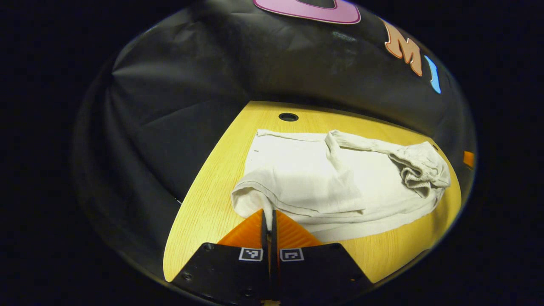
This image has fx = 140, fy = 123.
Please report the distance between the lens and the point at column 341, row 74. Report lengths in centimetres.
~29.0 cm
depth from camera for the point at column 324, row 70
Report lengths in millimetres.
~294 mm
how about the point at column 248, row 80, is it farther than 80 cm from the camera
No
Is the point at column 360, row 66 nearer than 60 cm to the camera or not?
Yes
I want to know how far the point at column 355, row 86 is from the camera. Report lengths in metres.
~0.312 m
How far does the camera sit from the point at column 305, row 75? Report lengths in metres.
~0.317 m
